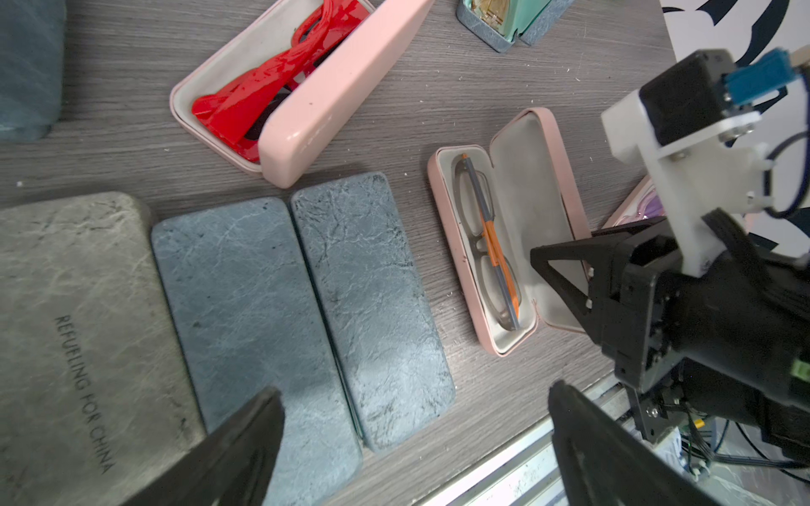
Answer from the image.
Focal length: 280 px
What's the spacing between the jaw tips and the pink case at (524, 167)?
[A] 0.085m
[B] 0.185m

B

Determine the left-right offset of the grey case at (392, 361) from the fingertips.

0.012m left.

I'd like the distance from the camera to the grey case at (392, 361).
[A] 0.745m
[B] 0.176m
[C] 0.461m
[D] 0.285m

B

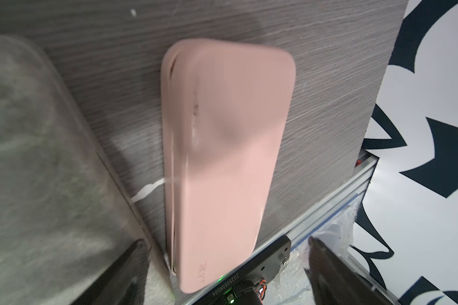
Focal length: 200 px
What's the spacing between the jaw tips and the small white scrap at (147, 189)?
[A] 0.061m
[B] 0.030m

A

Determine the left-right offset of the pink case at (228, 84) from the fingertips.

0.003m left.

I'd like the distance from the camera to the pink case at (228, 84).
[A] 0.021m
[B] 0.079m
[C] 0.040m

B

